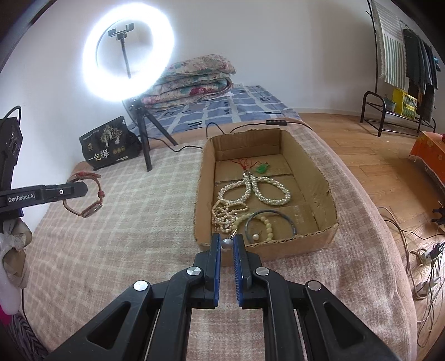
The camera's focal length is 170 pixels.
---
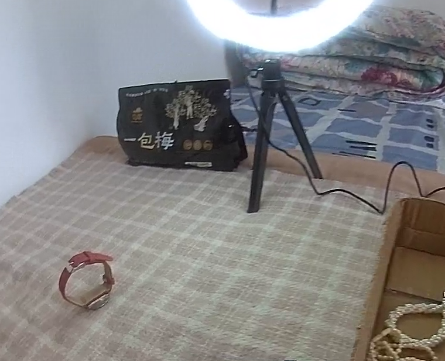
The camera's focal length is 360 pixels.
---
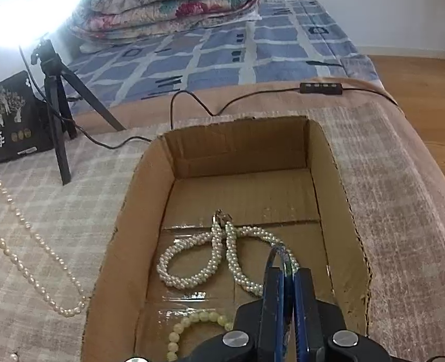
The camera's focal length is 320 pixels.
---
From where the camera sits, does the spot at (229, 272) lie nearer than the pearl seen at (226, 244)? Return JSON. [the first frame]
{"value": false}
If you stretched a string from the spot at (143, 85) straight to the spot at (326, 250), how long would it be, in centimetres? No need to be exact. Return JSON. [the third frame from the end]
{"value_cm": 51}
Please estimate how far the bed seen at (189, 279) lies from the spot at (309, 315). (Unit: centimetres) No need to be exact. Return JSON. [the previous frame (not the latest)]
{"value_cm": 13}
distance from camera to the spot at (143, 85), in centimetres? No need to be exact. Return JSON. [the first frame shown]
{"value_cm": 33}
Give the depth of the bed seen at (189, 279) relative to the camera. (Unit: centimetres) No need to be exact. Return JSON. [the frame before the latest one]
{"value_cm": 36}
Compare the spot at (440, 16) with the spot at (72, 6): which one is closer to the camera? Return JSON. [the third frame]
{"value": "spot at (72, 6)"}
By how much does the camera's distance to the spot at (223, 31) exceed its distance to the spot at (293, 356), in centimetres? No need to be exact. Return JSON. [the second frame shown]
{"value_cm": 20}
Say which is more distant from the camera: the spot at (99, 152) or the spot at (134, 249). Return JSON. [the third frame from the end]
{"value": "spot at (99, 152)"}
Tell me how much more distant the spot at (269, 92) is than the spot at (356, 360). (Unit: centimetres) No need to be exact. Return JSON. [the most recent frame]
{"value_cm": 44}
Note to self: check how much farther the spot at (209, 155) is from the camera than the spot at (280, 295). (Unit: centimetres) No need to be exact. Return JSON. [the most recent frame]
{"value_cm": 25}
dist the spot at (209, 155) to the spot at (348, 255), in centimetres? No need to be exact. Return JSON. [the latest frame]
{"value_cm": 20}
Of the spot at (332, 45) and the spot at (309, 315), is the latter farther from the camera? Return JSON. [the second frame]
{"value": false}
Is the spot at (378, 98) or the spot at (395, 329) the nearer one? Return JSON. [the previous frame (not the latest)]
{"value": "spot at (395, 329)"}
